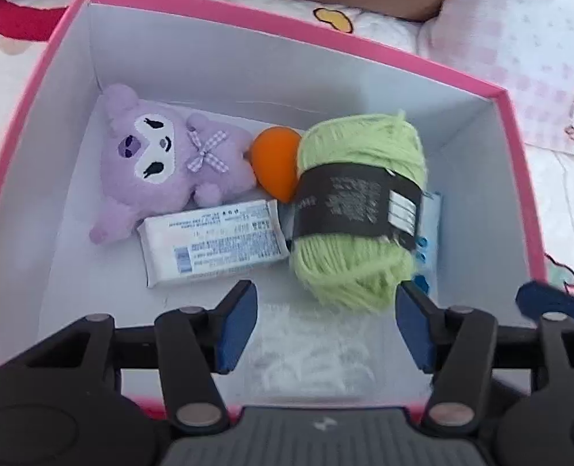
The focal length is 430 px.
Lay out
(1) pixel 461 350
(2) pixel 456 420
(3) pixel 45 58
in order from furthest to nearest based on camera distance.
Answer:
(3) pixel 45 58 → (1) pixel 461 350 → (2) pixel 456 420

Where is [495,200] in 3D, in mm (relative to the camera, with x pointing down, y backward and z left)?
(-20, -267, -141)

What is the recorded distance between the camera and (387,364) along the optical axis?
283mm

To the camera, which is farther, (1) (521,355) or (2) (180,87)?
(2) (180,87)

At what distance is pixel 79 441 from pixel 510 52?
412mm

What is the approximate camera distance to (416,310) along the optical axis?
0.398 ft

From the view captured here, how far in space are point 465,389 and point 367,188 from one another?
0.535 ft

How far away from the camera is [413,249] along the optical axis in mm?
228

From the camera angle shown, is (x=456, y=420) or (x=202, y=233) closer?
(x=456, y=420)

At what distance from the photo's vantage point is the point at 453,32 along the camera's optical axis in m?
0.35

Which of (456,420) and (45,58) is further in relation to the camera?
(45,58)

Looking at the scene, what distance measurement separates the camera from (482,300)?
0.27m

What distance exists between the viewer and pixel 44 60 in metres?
0.17

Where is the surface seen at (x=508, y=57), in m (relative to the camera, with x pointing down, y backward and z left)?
(-0.159, -0.333, -0.202)

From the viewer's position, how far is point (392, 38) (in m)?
0.39

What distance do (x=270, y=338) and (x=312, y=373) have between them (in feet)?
0.11

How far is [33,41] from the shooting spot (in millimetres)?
284

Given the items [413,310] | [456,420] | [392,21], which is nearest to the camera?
[456,420]

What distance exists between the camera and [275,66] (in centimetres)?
26.0

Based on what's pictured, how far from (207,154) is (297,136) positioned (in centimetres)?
6.3

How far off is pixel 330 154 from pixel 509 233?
12.8cm

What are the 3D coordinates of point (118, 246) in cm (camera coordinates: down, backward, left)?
(1.0, -26.1, 10.8)

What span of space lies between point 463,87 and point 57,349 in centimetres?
27.7
